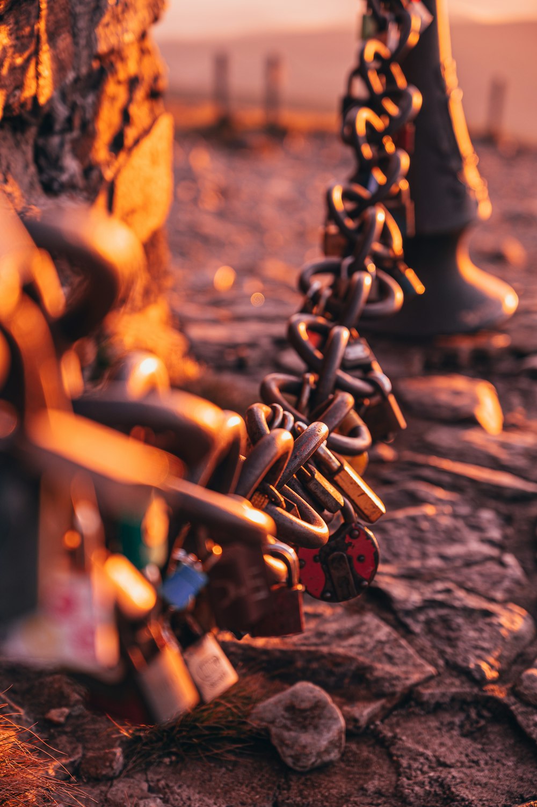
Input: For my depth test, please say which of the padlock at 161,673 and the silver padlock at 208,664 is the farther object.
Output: silver padlock
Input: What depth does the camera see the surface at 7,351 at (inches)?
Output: 18.4
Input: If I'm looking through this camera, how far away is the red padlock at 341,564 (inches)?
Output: 28.7
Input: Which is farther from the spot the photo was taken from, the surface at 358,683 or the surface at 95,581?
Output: surface at 358,683
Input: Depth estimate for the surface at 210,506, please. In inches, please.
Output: 19.5
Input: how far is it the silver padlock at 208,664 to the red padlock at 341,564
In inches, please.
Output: 4.8
